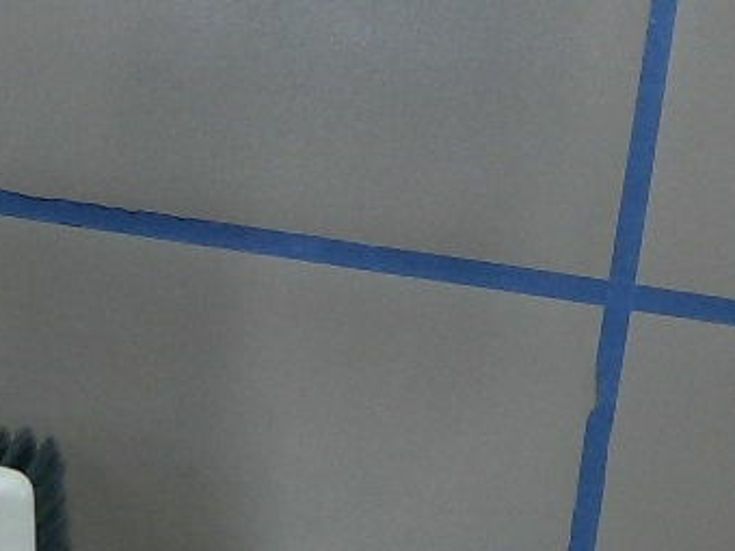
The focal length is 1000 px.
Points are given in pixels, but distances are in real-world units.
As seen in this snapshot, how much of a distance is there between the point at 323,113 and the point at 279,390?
10.8 cm

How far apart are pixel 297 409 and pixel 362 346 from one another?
35 mm

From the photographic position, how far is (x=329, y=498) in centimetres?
38.3

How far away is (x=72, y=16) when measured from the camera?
379 mm

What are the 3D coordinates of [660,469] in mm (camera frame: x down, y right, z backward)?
(74, 111, -392)

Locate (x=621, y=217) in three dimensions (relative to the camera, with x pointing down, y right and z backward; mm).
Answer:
(-22, 97, -393)

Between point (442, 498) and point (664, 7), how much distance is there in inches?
8.14

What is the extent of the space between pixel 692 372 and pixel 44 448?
250 millimetres

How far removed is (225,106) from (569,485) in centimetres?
19.6

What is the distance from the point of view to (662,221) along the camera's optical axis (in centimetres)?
39.4

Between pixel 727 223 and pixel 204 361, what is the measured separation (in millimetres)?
207

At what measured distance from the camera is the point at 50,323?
14.85 inches

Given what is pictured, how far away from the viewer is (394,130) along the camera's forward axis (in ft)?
1.270

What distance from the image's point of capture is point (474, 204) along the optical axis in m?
0.389

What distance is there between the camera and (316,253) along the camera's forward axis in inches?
15.14

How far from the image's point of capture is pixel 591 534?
0.390m

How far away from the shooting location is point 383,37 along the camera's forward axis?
0.387 metres

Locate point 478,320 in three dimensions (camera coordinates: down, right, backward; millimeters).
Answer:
(17, 42, -388)
